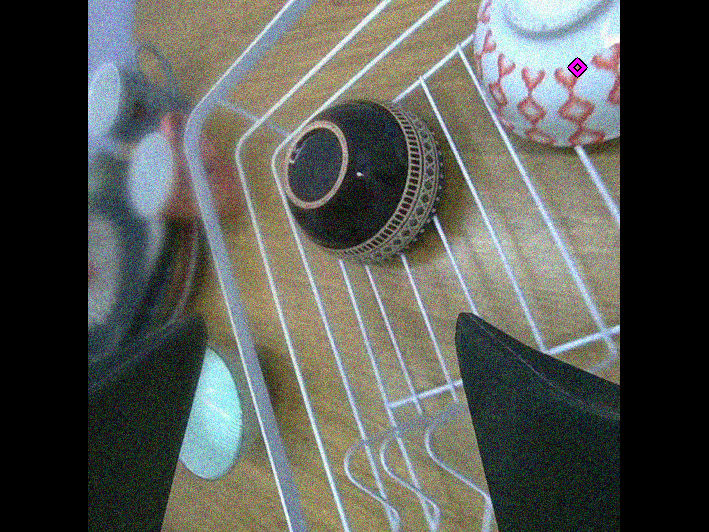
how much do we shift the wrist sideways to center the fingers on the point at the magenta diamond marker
0.107 m to the right

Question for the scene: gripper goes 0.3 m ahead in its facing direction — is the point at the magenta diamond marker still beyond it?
no

